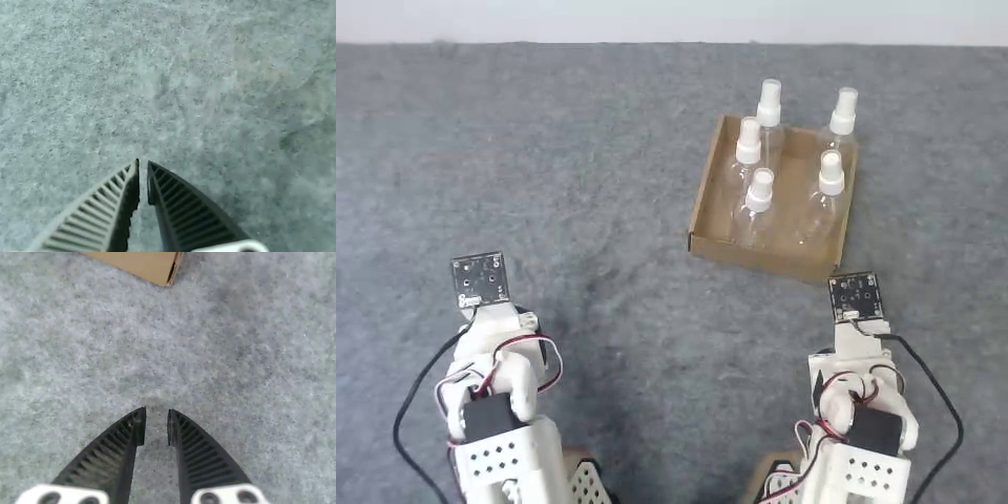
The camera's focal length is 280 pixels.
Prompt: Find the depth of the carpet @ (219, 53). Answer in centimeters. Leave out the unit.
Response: 19.5

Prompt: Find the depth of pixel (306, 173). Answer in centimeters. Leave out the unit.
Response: 16.4

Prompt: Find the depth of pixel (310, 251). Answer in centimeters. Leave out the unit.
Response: 15.1

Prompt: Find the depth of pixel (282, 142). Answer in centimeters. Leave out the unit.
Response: 17.4

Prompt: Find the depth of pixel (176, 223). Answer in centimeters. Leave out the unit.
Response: 9.3

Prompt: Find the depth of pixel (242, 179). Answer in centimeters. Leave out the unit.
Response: 16.8

